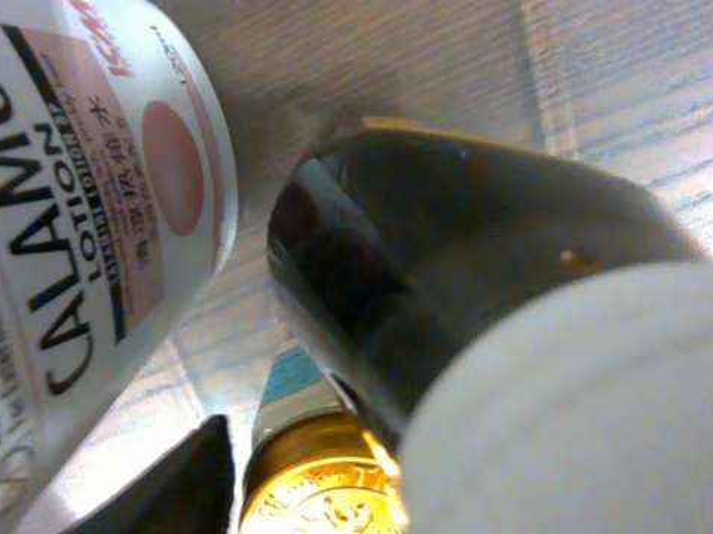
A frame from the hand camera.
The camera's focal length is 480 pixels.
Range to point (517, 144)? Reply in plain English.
The range from the camera to point (517, 144) is 0.118 meters.
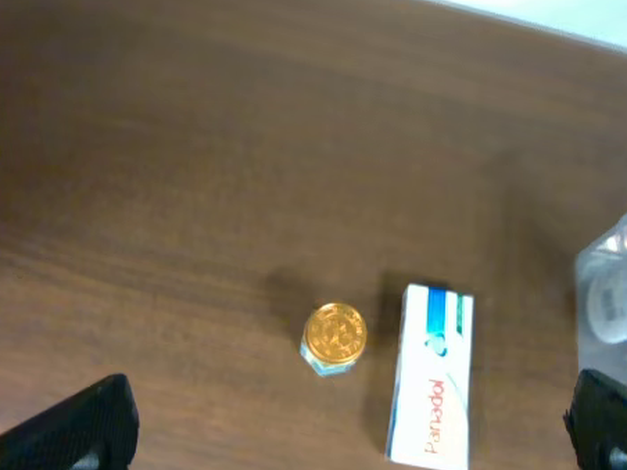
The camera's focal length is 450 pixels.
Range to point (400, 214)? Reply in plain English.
The range from the camera to point (400, 214) is 0.389 meters.
